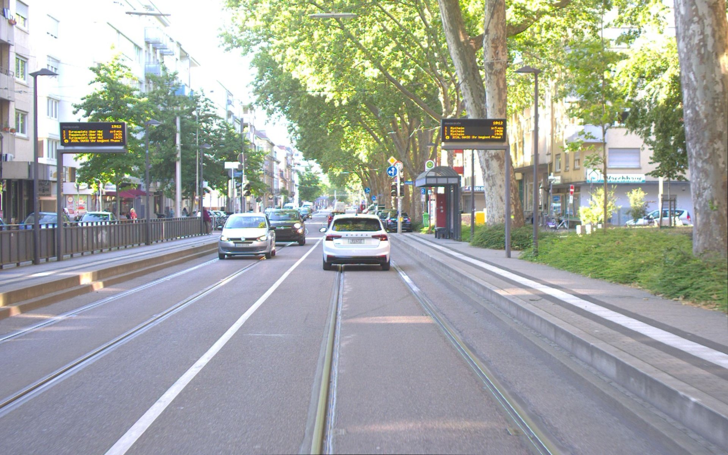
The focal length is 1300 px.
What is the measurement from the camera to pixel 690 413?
325 inches

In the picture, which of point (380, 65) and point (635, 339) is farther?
point (380, 65)

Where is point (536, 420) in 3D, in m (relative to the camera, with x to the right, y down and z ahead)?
(1.29, 1.44, 9.56)

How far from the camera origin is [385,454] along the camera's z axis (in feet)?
26.9

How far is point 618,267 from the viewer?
74.1ft

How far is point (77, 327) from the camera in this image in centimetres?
1724

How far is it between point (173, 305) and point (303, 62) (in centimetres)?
5124

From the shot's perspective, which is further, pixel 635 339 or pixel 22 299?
pixel 22 299

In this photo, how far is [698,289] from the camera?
1733 centimetres

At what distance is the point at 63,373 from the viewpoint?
40.6 ft

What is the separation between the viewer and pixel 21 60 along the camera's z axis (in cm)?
6271

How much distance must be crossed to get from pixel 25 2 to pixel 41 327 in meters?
49.1

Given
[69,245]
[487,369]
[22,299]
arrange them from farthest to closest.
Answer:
[69,245], [22,299], [487,369]

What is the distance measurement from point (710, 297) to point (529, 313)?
254cm

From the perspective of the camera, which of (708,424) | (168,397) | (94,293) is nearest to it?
(708,424)

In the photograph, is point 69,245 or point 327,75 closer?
point 69,245

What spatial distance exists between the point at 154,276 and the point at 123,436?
20632 mm

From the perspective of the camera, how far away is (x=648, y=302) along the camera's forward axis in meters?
17.2

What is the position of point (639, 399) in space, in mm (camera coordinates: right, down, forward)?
(2035, 1279, 9505)

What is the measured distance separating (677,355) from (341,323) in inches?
301

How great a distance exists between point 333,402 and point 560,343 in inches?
149

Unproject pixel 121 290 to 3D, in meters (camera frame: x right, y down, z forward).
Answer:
(-4.56, 1.27, 24.62)

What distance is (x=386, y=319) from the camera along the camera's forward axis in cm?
1822
